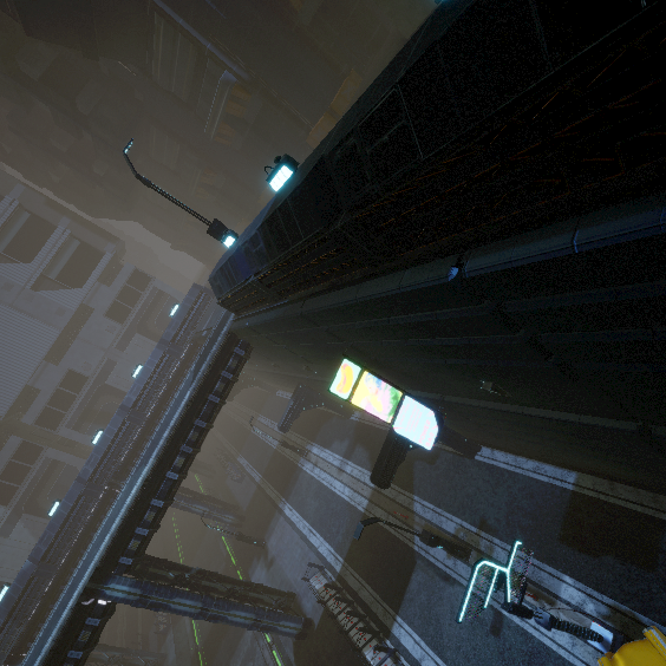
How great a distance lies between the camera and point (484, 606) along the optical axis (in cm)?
843

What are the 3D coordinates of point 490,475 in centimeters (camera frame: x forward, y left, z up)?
(1663, -709, -642)

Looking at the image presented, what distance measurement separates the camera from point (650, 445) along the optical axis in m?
8.06

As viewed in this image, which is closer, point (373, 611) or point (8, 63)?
point (373, 611)

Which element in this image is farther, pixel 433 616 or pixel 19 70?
pixel 19 70

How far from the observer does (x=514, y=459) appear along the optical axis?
16.1 metres

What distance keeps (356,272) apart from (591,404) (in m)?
5.78

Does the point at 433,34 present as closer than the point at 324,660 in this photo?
Yes

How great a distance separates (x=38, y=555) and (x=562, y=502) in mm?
34120

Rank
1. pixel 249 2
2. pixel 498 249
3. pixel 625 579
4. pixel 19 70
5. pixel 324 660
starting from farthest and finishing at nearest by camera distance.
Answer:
pixel 19 70
pixel 249 2
pixel 324 660
pixel 625 579
pixel 498 249

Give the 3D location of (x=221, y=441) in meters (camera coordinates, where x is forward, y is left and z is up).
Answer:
(52.77, 15.62, -15.26)

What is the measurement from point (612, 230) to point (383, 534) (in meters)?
20.2

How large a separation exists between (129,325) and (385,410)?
50.6 metres

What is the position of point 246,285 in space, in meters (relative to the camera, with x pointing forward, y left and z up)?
(12.53, 2.84, 1.54)

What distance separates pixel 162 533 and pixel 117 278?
3680cm

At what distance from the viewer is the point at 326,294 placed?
9.61 metres

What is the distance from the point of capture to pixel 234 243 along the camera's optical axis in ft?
46.3

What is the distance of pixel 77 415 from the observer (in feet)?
164

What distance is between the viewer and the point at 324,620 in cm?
2018

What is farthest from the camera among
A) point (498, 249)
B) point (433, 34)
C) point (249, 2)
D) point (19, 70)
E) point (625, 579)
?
point (19, 70)

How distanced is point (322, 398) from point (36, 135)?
130 feet

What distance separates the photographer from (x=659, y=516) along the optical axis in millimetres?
11294

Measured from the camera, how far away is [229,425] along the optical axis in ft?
175
